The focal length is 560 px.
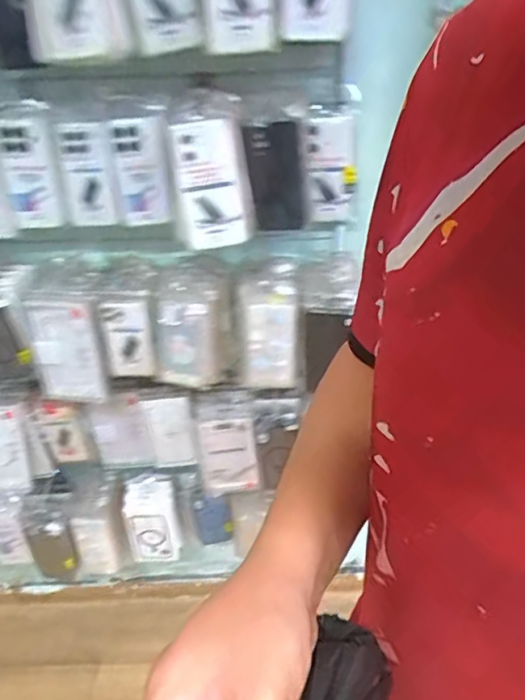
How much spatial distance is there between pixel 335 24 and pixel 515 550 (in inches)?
26.12

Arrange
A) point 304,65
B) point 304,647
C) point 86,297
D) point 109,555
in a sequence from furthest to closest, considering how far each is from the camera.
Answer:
point 109,555, point 86,297, point 304,65, point 304,647

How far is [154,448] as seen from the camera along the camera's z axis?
3.611ft

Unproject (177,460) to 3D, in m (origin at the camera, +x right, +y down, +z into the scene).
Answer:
(-0.169, 0.218, 1.109)

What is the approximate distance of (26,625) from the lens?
1.509m

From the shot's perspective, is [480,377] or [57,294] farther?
[57,294]

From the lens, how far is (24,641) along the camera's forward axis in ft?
4.809

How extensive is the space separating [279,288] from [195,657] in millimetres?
646

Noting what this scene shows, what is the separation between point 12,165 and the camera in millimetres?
834

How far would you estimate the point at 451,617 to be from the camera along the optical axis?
0.261 meters

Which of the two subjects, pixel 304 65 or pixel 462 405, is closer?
pixel 462 405

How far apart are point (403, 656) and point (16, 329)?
2.668ft

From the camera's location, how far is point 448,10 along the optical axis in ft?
2.534

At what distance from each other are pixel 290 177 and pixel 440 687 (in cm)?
72.3

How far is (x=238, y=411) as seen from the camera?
1.036 meters

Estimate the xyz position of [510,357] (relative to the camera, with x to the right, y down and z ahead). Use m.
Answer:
(0.097, 0.003, 0.219)

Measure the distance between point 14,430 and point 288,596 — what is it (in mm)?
925

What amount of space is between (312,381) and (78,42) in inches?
21.89

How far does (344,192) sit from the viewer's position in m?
0.887

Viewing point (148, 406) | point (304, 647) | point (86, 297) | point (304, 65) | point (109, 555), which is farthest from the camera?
point (109, 555)

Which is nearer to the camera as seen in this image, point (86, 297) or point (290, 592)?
point (290, 592)

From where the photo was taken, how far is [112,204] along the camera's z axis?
844 mm

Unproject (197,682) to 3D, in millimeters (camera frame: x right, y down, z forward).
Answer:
(-31, 158, 267)
